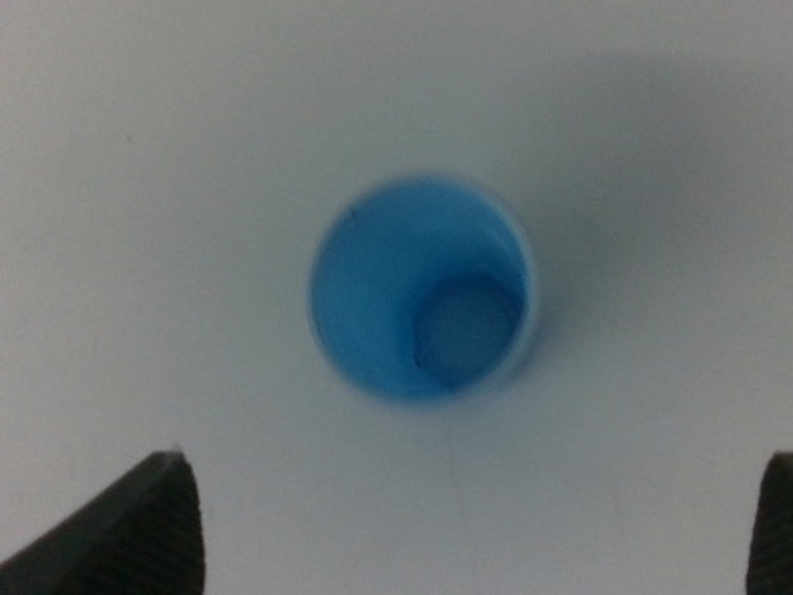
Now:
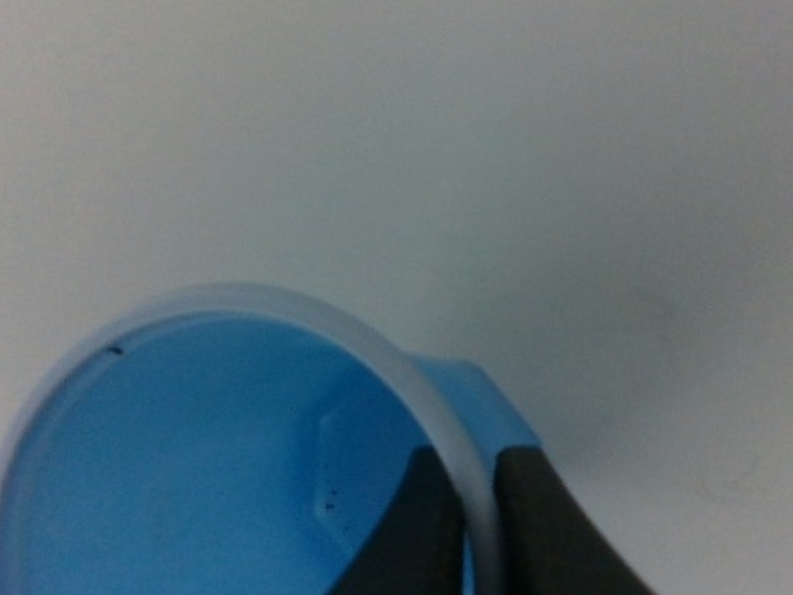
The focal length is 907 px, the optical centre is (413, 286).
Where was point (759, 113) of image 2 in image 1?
[634, 108]
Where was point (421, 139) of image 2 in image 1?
[441, 128]
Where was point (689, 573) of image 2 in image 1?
[600, 365]
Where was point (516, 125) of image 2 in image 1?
[497, 119]
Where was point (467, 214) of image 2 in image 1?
[469, 169]
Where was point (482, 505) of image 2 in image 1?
on the gripper
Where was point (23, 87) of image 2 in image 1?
[191, 104]
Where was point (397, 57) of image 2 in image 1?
[427, 82]
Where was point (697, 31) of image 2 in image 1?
[598, 65]
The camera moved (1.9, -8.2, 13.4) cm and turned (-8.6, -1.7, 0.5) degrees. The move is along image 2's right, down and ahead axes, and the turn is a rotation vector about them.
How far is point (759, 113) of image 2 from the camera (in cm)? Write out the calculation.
Match in image 1: (634, 108)
Lens distortion: small
Corrected for the turn = (634, 108) rotated by (8.6, 1.7, -0.5) degrees = (671, -43)
Parallax in y = -43 - 113 = -156 px
Pixels from centre = -43 - 286 = -329 px
Depth = (focal length · move down - pixels from centre · move ahead) / parallax = (907 · (-8.2) - (-329) · 13.4) / (-156) = (-7437.4 - (-4408.6)) / (-156) = -3028.8 / (-156) = 19.4 cm
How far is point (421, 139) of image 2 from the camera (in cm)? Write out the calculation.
Match in image 1: (441, 128)
Lens distortion: small
Corrected for the turn = (441, 128) rotated by (8.6, 1.7, -0.5) degrees = (468, -18)
Parallax in y = -18 - 139 = -157 px
Pixels from centre = -18 - 286 = -304 px
Depth = (focal length · move down - pixels from centre · move ahead) / parallax = (907 · (-8.2) - (-304) · 13.4) / (-157) = (-7437.4 - (-4073.6)) / (-157) = -3363.8 / (-157) = 21.4 cm
